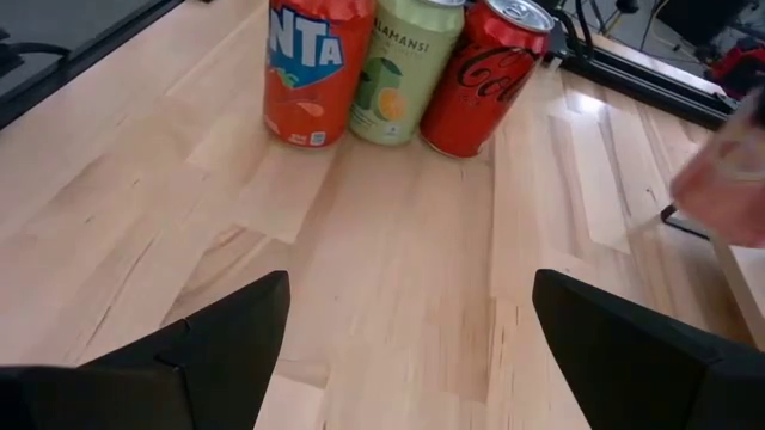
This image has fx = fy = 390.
> Sweeping across the picture rightward, which of the red Fanta can at x=319, y=29 or the red Coca-Cola can at x=497, y=54 gets touched last?
the red Coca-Cola can
> If the robot collected items in top-down order as shown in the photo, which of the pink lemonade can at x=718, y=184 or the red Coca-Cola can at x=497, y=54 would be collected later?
the pink lemonade can
> In the camera image, with column numbers increasing leftward, does the pink lemonade can at x=718, y=184 have a smaller or larger column number than the gripper?
smaller
> Which side of the frame, left or right, holds the pink lemonade can at x=718, y=184?
right
> With respect to the red Fanta can at x=319, y=29, does a rightward slide of the gripper in the camera image move it away from it or toward it?
away from it
> Looking from the bottom of the picture upward, is the pink lemonade can at x=718, y=184 seen earlier than the red Fanta can at x=319, y=29?
yes
